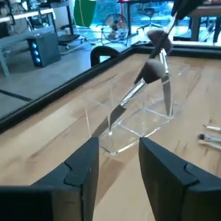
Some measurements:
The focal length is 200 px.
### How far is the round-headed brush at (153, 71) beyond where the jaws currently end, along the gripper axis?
About 160 mm

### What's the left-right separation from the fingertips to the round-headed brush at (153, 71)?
Right by 54 mm

